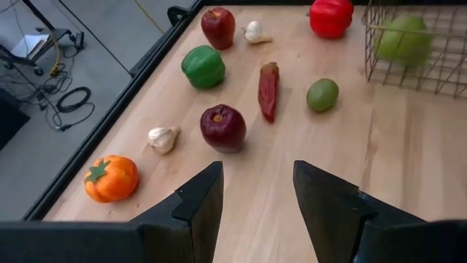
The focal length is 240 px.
From the image, the width of the green pepper is estimated at eighty millimetres.
Looking through the camera, the small green fruit at <323, 91> is about three hundred ninety millimetres away.
The small green fruit at <323, 91> has a width of fifty-nine millimetres.
In the comparison between the red apple at <222, 121> and the red chili at <268, 90>, the closer to the camera is the red apple.
The red chili at <268, 90> is roughly thirty-five millimetres across.
